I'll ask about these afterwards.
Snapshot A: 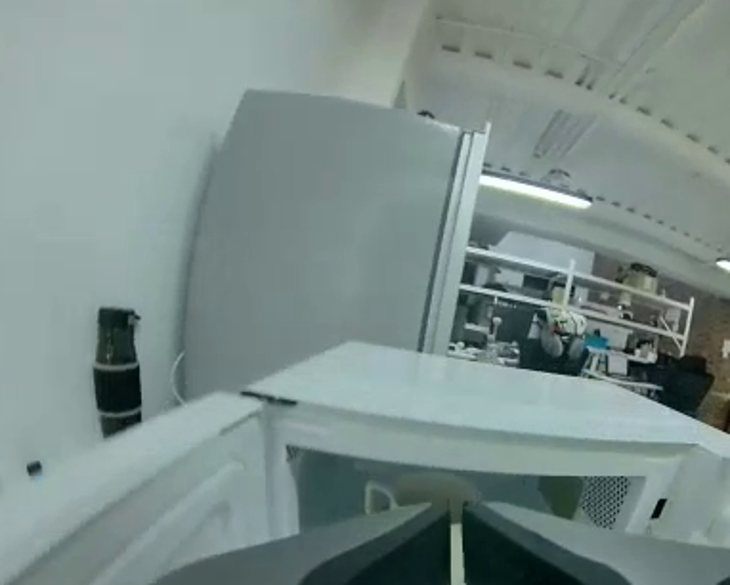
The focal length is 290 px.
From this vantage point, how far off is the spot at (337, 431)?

It's roughly 0.170 m from the lens.

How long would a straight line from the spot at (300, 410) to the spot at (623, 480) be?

Around 0.259 m, point to point.

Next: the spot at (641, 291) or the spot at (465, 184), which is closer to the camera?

The spot at (465, 184) sits closer.

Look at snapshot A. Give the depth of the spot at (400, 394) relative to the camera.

Close to 0.209 m.

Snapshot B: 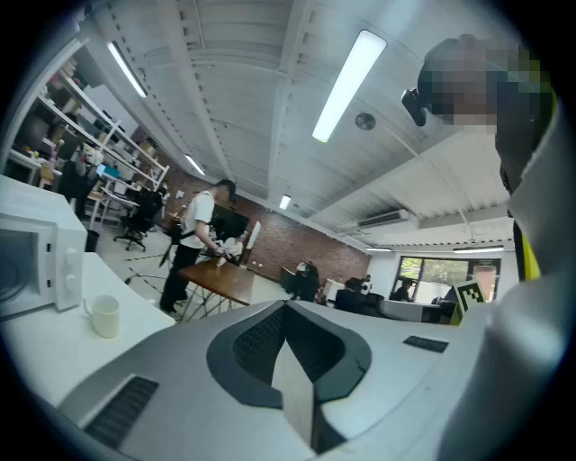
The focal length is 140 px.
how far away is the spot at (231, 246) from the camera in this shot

That's 3.171 m.

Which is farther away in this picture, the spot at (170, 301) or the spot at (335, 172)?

The spot at (335, 172) is further away.

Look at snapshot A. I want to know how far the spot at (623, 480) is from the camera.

Looks like 0.137 m.

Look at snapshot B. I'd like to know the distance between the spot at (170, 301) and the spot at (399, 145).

~3.366 m

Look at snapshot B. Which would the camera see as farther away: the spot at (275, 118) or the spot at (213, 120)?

Looks like the spot at (213, 120).

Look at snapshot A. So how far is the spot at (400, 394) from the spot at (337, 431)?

It comes to 0.060 m.

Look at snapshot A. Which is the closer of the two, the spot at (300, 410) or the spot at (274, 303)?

Closer: the spot at (300, 410)

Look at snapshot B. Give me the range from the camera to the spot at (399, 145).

The camera is 1.315 m from the spot at (399, 145).

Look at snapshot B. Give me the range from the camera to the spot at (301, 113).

Around 1.527 m.

